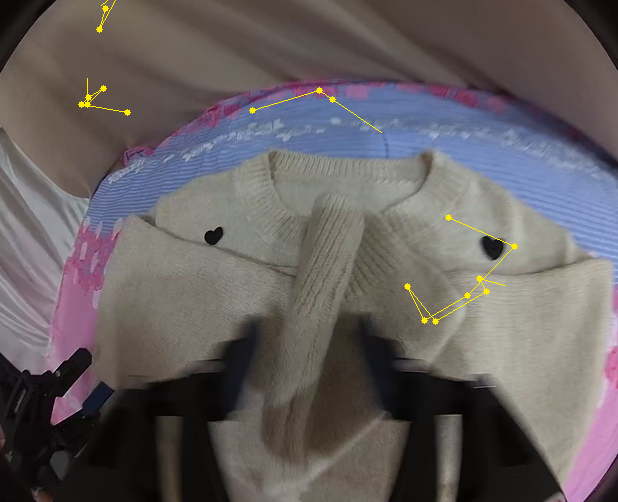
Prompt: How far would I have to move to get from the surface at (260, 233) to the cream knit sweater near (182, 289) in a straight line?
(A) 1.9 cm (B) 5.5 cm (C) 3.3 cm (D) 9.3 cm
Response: (D)

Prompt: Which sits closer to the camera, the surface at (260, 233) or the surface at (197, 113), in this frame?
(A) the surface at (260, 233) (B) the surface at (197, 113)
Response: (A)

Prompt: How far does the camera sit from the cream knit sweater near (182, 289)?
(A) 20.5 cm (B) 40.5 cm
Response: (A)

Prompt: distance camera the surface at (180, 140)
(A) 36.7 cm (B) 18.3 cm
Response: (A)

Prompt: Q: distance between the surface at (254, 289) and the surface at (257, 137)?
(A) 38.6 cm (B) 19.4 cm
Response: (B)

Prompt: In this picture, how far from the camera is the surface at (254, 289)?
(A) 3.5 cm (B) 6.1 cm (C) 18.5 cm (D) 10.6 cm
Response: (C)

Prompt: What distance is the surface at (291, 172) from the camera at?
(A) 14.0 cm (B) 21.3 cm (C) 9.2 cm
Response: (B)

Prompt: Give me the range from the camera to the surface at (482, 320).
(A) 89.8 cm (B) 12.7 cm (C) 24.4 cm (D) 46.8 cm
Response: (B)

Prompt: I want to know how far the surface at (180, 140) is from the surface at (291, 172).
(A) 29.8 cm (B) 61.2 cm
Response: (A)

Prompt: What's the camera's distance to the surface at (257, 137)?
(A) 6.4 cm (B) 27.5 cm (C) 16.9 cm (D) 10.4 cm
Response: (B)

